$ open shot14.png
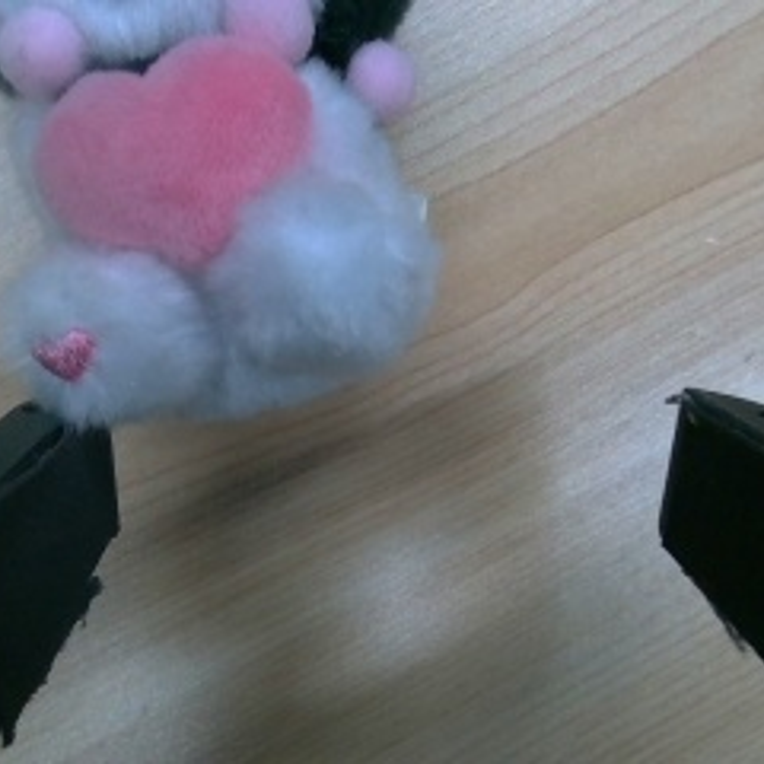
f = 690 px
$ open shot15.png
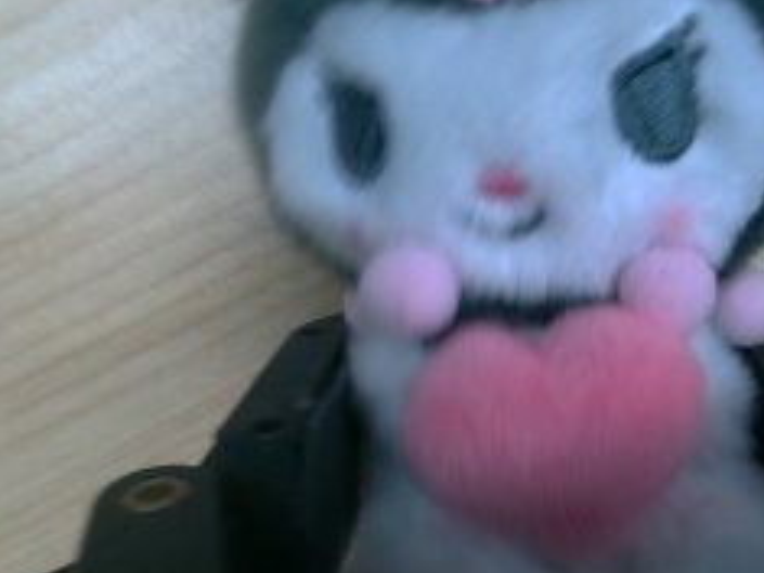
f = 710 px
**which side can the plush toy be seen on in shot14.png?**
left

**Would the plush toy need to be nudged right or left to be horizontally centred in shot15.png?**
left

